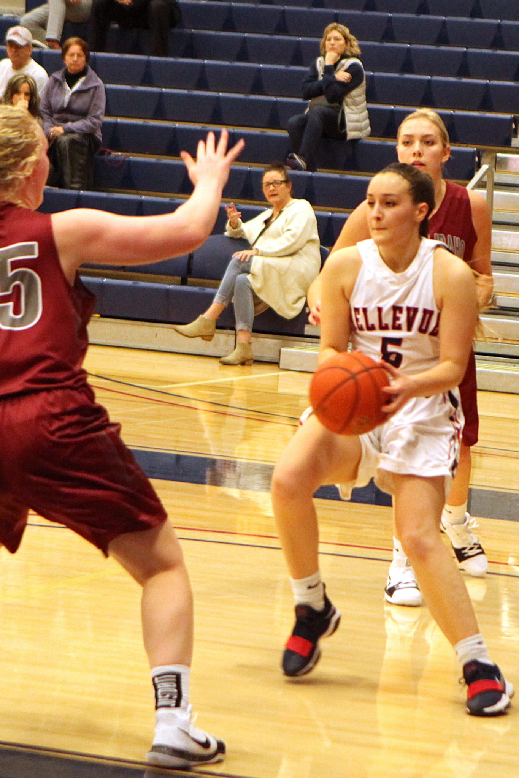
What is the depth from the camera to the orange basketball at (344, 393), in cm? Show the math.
Edge pixels: (349, 351), (349, 435)
True size parallel to the image plane ~ 18.7 cm
Apparent size = 435 - 351 = 84 px
Focal length ~ 2020 px
Distance = focal length * true size / apparent size = 2020 * 18.7 / 84 = 449.7 cm
